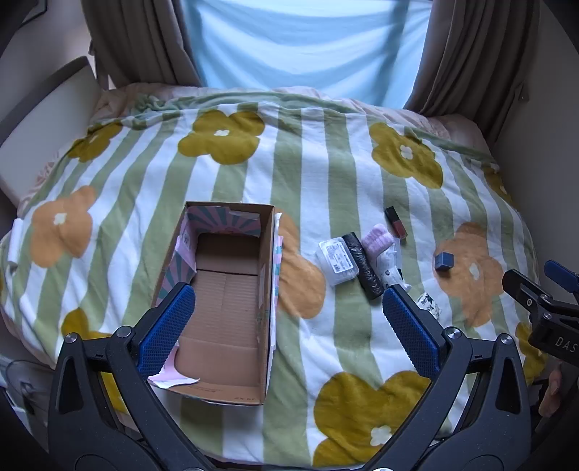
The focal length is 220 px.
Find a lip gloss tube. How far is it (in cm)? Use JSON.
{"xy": [396, 222], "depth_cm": 48.6}
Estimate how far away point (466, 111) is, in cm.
73.7
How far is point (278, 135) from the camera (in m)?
0.62
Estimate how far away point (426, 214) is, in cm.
50.3
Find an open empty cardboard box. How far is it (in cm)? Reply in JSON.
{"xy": [224, 297], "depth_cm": 38.4}
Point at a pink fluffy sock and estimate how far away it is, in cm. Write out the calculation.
Pixel: (378, 241)
Edge pixels: (365, 252), (388, 231)
Size in the image = √((388 − 365)² + (252 − 231)²) = 31 px
Real size ≈ 6.2 cm
Depth = focal length × real size ÷ size in the image = 220 × 6.2 ÷ 31 = 44.0 cm
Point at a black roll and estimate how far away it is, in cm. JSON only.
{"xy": [364, 266], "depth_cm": 42.9}
